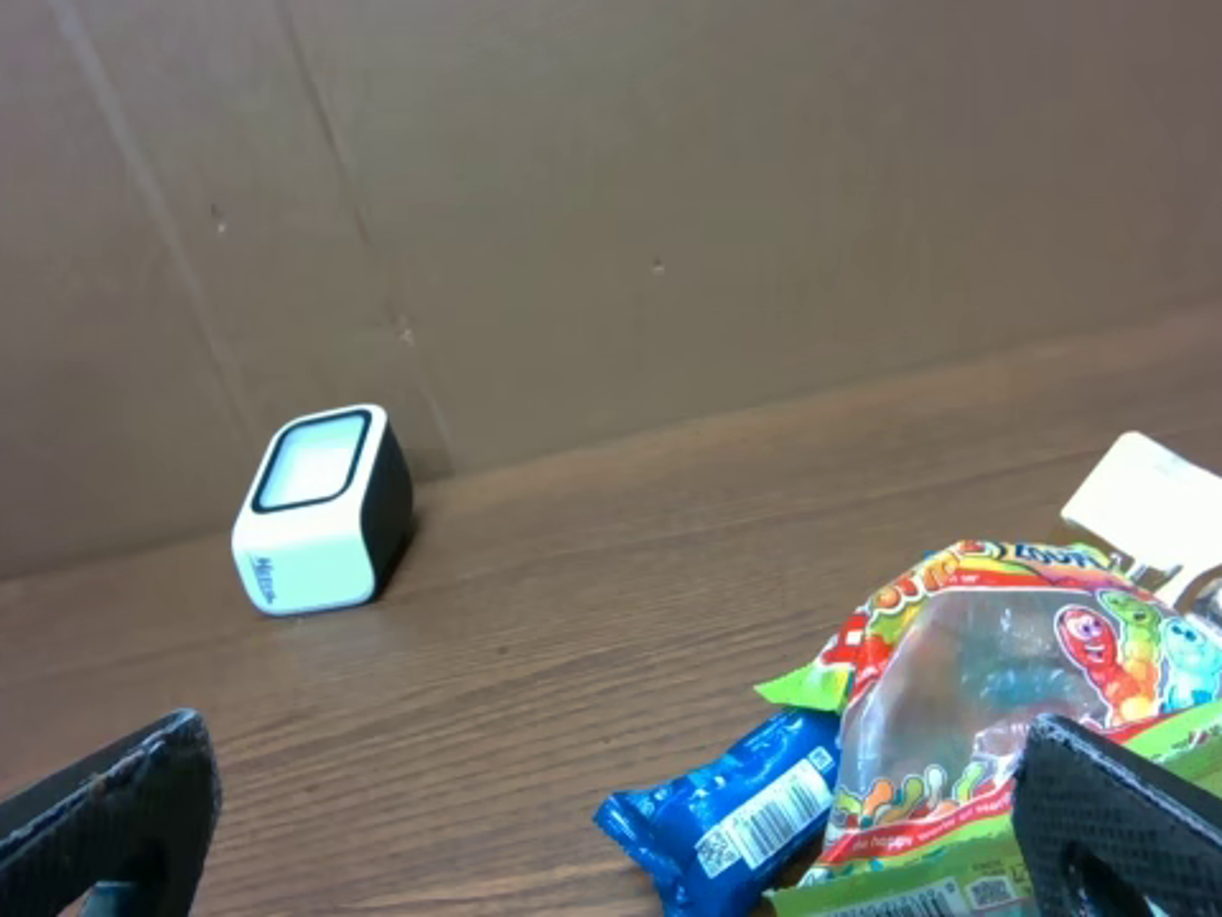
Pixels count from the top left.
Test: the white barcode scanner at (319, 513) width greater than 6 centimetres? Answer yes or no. yes
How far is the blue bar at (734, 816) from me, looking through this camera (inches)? 10.2
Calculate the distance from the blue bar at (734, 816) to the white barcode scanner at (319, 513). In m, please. 0.332
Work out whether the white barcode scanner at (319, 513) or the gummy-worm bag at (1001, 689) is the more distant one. white barcode scanner
